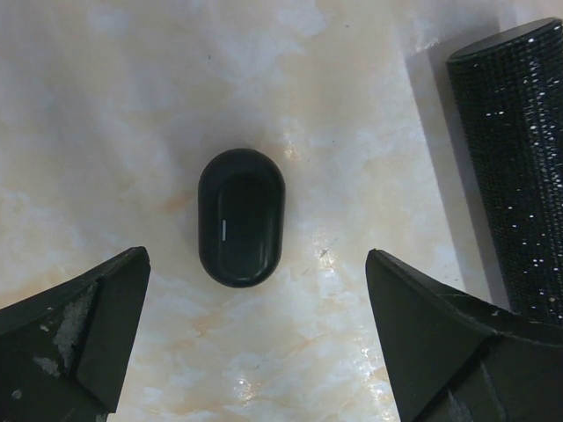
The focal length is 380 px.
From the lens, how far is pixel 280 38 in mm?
165

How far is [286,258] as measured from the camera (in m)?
0.201

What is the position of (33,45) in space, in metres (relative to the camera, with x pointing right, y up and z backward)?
(-0.107, 0.072, -0.155)

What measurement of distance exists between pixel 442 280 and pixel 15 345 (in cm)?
20.2

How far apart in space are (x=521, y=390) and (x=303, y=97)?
139 millimetres

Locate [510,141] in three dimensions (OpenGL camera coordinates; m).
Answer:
(0.090, 0.027, -0.155)

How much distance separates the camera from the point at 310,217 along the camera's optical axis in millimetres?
194

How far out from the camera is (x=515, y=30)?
15.7 centimetres

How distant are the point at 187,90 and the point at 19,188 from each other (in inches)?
3.78

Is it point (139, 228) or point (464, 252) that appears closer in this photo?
point (139, 228)

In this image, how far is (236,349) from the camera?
0.218 m

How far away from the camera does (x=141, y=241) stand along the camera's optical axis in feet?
0.624

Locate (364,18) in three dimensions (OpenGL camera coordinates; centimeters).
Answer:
(3.5, 8.3, -16.5)

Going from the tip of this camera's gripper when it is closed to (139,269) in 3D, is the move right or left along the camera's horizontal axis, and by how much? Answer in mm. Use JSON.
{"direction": "left", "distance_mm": 45}

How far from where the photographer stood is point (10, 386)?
0.213 ft

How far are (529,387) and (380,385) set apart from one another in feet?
0.621

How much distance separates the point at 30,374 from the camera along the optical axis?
0.232 ft

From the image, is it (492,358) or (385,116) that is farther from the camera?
(385,116)

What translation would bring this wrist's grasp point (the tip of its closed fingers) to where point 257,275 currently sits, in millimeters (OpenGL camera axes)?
(-1, -11, -31)

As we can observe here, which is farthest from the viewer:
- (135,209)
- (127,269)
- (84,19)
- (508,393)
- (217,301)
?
(217,301)

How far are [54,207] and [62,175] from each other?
0.058 ft

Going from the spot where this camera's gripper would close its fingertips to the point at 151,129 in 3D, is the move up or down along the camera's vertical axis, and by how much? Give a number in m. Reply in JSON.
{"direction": "up", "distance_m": 0.057}

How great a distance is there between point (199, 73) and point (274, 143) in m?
0.046

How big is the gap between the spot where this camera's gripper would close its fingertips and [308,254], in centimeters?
5.8

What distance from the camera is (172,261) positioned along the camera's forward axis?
19.6 cm

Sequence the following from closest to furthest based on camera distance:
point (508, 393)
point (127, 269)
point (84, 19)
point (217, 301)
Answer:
point (508, 393)
point (127, 269)
point (84, 19)
point (217, 301)

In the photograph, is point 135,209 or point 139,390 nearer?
point 135,209
